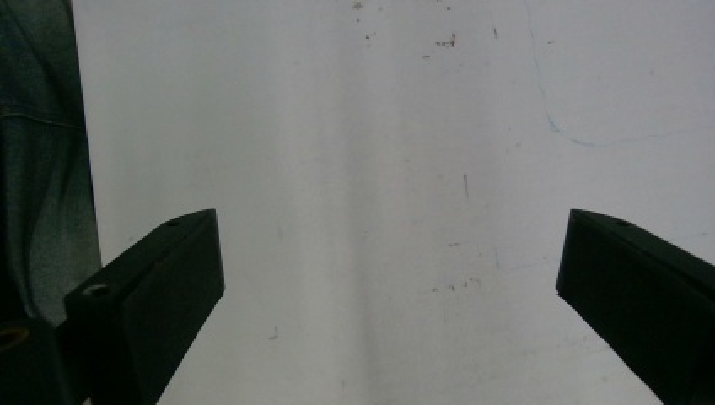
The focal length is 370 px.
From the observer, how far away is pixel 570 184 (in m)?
0.247

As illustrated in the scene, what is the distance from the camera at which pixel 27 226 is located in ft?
1.076

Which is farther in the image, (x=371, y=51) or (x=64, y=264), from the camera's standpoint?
(x=64, y=264)

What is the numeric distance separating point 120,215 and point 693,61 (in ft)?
1.310

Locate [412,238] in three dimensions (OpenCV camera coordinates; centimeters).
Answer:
(3.6, 2.4, 23.8)

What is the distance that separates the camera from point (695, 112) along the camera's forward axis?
0.833 feet

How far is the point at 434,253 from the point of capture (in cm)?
23.9

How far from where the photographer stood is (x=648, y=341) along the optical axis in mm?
71

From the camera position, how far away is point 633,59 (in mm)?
253

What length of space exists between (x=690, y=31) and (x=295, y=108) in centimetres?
28.0

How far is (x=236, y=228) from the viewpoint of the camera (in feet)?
0.762

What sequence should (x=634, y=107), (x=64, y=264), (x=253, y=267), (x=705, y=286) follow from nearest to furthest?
(x=705, y=286), (x=253, y=267), (x=634, y=107), (x=64, y=264)

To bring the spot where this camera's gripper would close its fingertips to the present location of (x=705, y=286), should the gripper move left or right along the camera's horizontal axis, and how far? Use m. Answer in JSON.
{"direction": "right", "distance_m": 0.051}

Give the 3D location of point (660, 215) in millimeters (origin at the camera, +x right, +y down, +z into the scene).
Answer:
(208, 9, 250)

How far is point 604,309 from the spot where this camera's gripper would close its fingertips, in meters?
0.059

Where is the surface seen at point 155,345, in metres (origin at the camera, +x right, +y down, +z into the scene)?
(-0.037, 0.027, 0.068)

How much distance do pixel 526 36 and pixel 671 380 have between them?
241 millimetres

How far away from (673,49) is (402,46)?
19.2cm

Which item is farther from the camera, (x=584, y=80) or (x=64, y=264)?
(x=64, y=264)

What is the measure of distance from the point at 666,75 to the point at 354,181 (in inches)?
9.08

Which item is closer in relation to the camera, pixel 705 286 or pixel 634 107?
pixel 705 286

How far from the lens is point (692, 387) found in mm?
63

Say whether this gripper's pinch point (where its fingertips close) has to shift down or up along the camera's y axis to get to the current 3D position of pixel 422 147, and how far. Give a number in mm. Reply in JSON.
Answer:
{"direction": "up", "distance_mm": 42}

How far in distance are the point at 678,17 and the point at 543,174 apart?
0.149m

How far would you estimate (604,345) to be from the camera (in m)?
0.243

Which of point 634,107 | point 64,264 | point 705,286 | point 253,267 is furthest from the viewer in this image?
point 64,264

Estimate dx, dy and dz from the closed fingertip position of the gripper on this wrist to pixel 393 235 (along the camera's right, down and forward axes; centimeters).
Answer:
(1.5, 1.5, 12.5)
